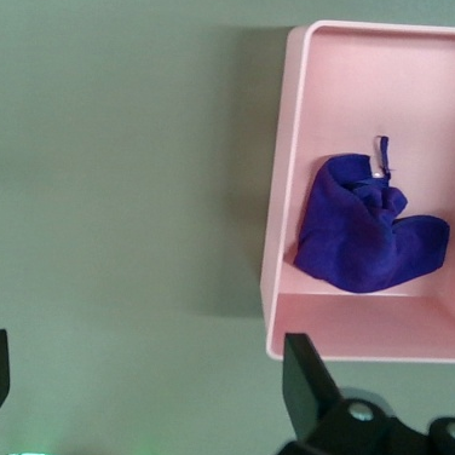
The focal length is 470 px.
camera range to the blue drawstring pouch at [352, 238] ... 19.3 inches
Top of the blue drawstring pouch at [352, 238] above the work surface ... 2.1 inches
